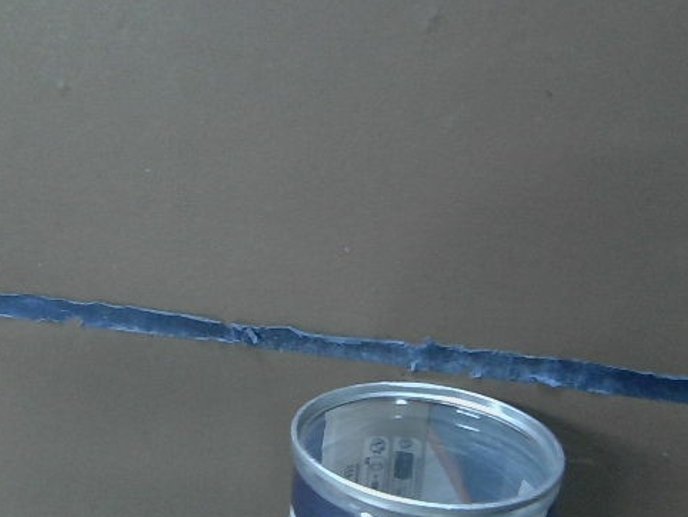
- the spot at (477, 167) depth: 8.2 inches
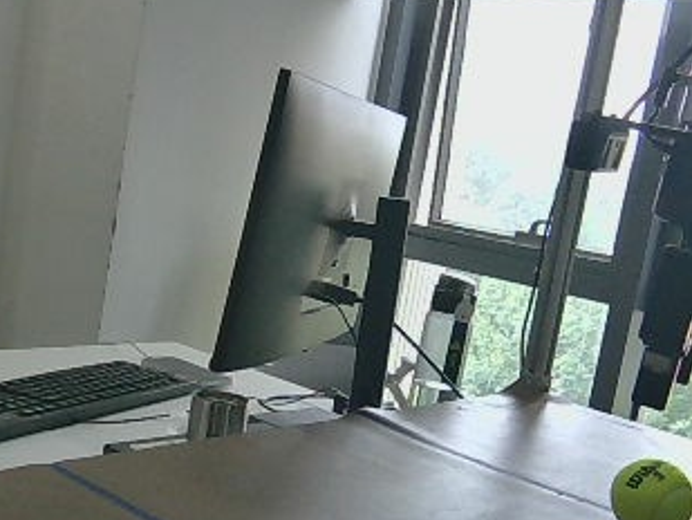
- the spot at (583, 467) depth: 42.0 inches
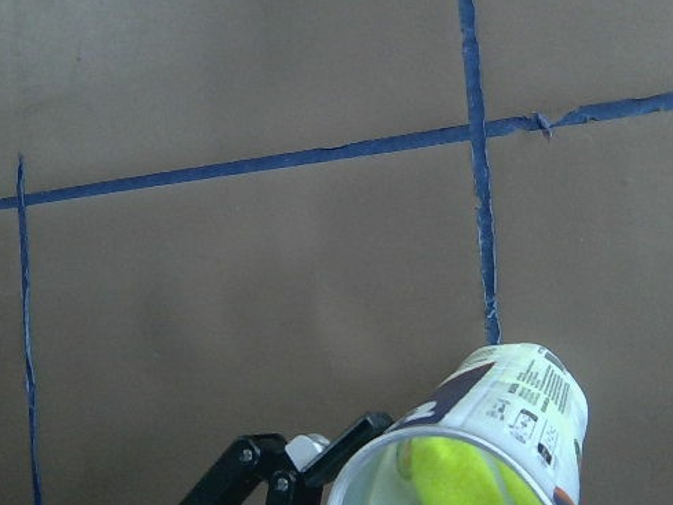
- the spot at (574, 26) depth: 14.6 inches
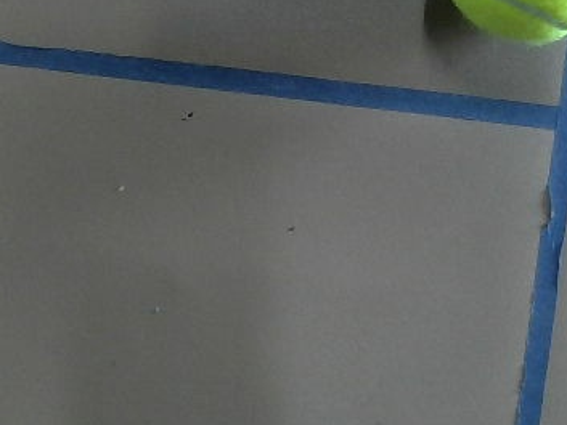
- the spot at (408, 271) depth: 12.5 inches
